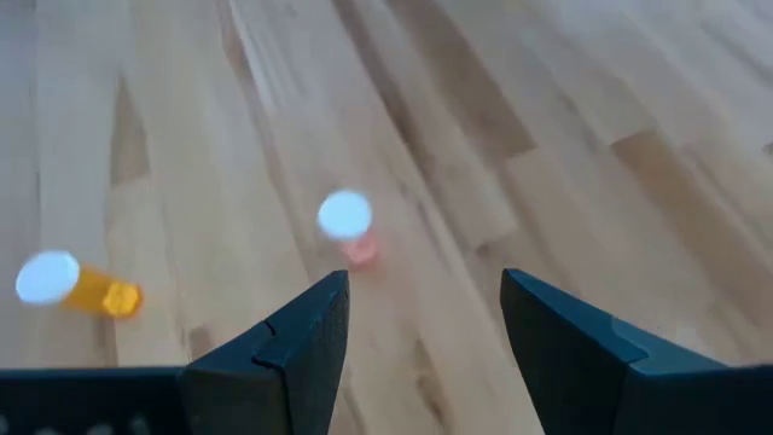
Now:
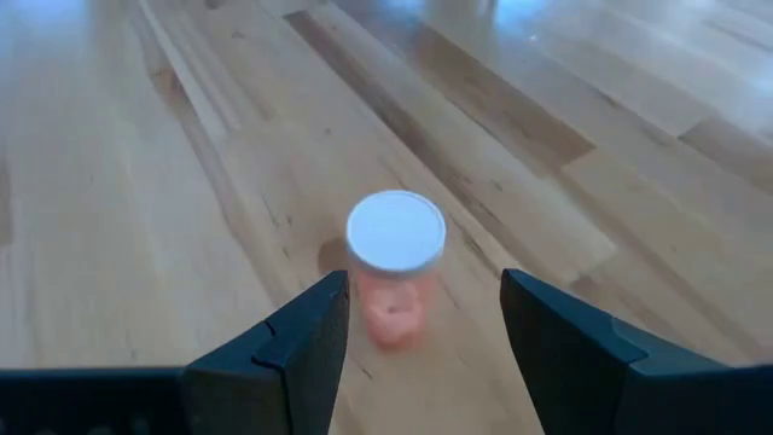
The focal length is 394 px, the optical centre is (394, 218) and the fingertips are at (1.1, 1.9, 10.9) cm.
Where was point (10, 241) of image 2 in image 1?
[148, 174]
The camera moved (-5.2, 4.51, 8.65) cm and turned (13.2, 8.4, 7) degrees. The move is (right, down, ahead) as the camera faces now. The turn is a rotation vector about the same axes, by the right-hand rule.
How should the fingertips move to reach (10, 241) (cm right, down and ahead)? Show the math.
Same point in image 1: (148, 174)
Lens distortion: small
With the camera's turn undone = (148, 174) rotated by (-13.2, -8.4, -7) degrees = (57, 303)
Disparity in y = 303 - 241 = 62 px
Pixels from centre = 303 - 218 = 85 px
Depth = (focal length * move down - pixels from centre * move ahead) / disparity = (394 * 4.51 - 85 * 8.65) / 62 = (1776.94 - 735.25) / 62 = 1041.69 / 62 = 16.8 cm
Right of the camera: about -16.7 cm
Down from the camera: about 1.0 cm
From the fingertips = (right, down, depth) - fingertips = (-16.7, 1.0, 16.8) - (1.1, 1.9, 10.9) = (-17.8, -0.9, 5.9) cm
Would closing now pinch that exact spot? no
